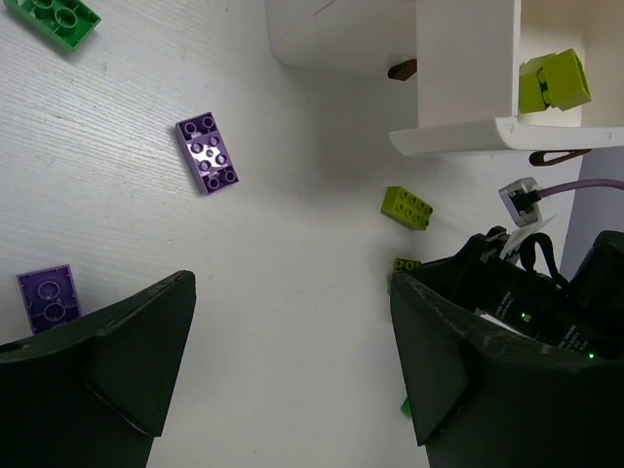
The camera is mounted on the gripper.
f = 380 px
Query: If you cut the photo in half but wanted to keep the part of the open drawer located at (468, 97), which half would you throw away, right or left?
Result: left
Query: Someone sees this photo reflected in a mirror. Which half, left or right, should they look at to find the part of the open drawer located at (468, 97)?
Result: left
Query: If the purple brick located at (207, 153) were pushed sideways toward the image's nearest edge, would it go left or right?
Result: left
